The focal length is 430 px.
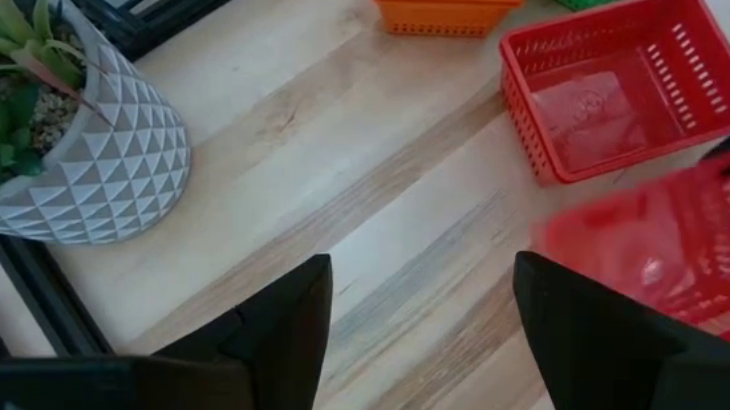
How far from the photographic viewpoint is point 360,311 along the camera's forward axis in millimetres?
308

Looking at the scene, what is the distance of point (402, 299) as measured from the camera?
310 mm

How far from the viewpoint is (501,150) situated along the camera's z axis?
336mm

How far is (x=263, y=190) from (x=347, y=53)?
0.134 m

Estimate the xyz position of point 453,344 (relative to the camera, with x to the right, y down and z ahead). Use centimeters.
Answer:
(6.3, 9.8, 30.2)

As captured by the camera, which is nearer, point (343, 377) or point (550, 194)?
point (343, 377)

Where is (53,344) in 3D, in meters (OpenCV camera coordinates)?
(-0.207, 0.093, 0.294)

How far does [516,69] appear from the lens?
290 millimetres

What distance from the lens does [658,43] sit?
0.330 metres

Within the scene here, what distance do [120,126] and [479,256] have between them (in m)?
0.247

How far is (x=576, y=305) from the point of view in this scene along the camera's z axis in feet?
0.247

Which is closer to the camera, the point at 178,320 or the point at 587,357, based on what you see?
the point at 587,357

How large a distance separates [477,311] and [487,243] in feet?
0.165

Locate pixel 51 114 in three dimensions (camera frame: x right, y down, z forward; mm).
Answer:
(-151, -44, 212)

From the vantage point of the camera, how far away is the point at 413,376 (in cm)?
29.8

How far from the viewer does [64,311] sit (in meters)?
0.299

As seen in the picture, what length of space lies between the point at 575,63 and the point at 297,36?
233 millimetres

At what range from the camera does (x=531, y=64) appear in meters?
0.332

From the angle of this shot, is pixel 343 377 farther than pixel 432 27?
No

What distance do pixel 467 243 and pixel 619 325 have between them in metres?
0.257

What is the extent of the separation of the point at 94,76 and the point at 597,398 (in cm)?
25.2

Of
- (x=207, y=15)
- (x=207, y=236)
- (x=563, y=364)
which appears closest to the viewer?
(x=563, y=364)

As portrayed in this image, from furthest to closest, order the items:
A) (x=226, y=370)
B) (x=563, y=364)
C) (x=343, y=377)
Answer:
(x=343, y=377) > (x=563, y=364) > (x=226, y=370)
